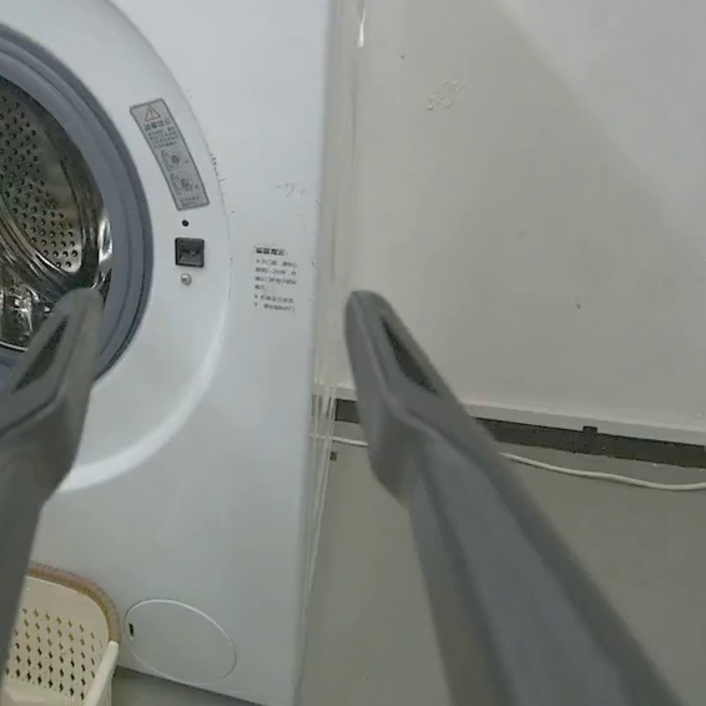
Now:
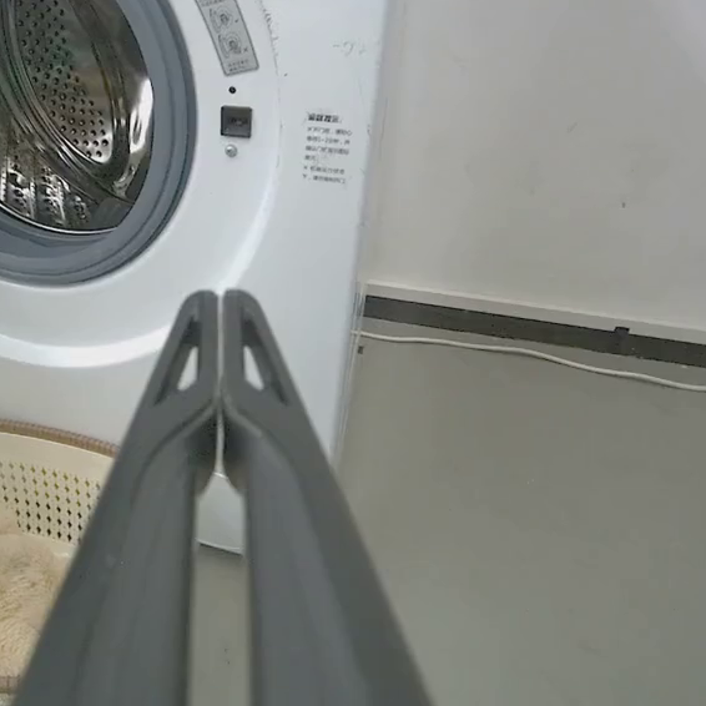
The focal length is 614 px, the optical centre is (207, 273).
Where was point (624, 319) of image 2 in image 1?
[591, 418]
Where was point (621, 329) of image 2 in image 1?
[590, 429]
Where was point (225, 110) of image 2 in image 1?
[178, 241]
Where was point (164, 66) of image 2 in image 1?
[120, 200]
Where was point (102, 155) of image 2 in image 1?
[72, 265]
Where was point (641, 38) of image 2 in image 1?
[580, 152]
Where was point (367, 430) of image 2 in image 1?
[341, 542]
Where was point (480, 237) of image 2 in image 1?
[445, 339]
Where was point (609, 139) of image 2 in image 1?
[559, 244]
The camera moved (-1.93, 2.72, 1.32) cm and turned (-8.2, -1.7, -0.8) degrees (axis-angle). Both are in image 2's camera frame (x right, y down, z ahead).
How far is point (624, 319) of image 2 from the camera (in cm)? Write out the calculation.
Same point in image 1: (591, 418)
Lens distortion: small
Corrected for the turn = (591, 418) rotated by (8.2, 1.7, 0.8) degrees = (606, 335)
Shift in x = 606 - 624 = -18 px
Pixels from centre = 606 - 207 = 399 px
Depth = (focal length · move right - pixels from centre · move ahead) / shift = (614 · (-1.93) - 399 · 1.32) / (-18) = (-1185.02 - 526.68) / (-18) = -1711.7 / (-18) = 95.1 cm
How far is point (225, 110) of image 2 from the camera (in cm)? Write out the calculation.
Same point in image 1: (178, 241)
Lens distortion: small
Corrected for the turn = (178, 241) rotated by (8.2, 1.7, 0.8) degrees = (197, 151)
Shift in y = 151 - 110 = 41 px
Pixels from centre = 151 - 273 = -122 px
Depth = (focal length · move down - pixels from centre · move ahead) / shift = (614 · 2.72 - (-122) · 1.32) / 41 = (1670.08 - (-161.04)) / 41 = 1831.12 / 41 = 44.7 cm
